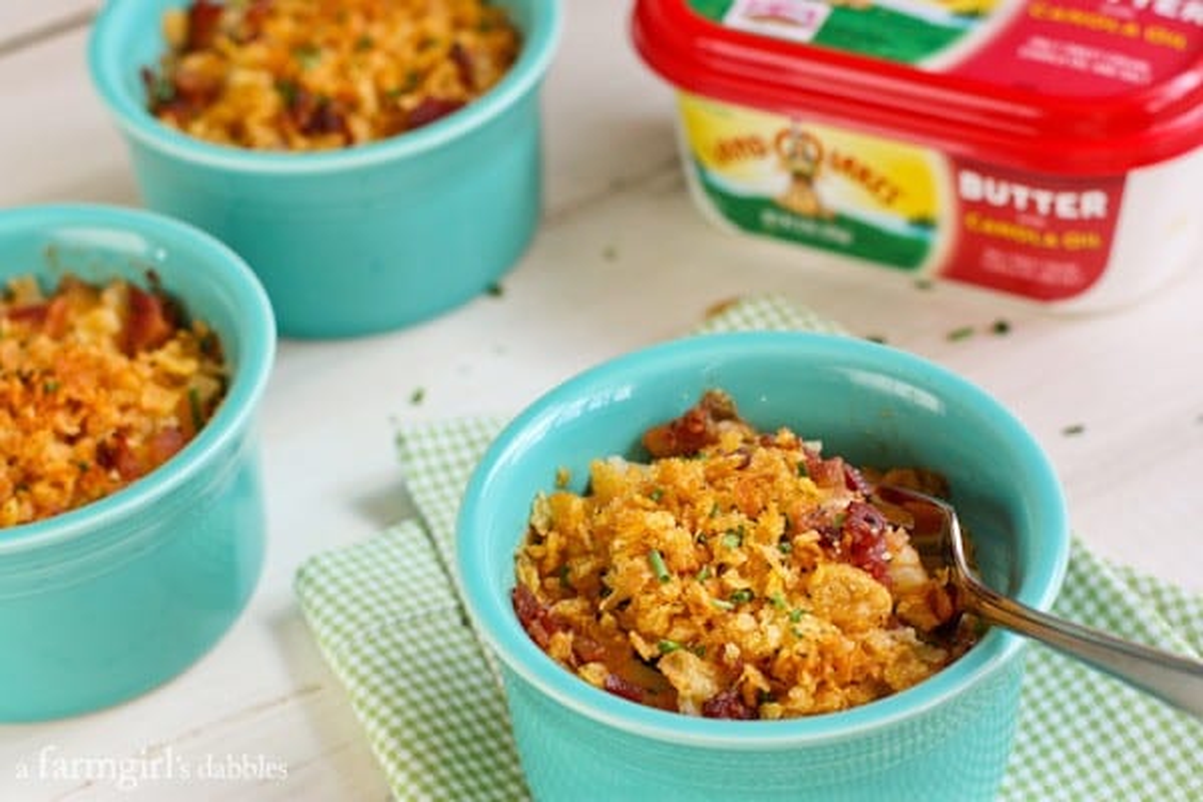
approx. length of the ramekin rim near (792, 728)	9 cm
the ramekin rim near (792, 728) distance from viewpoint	45 cm
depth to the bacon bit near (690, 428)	51 cm
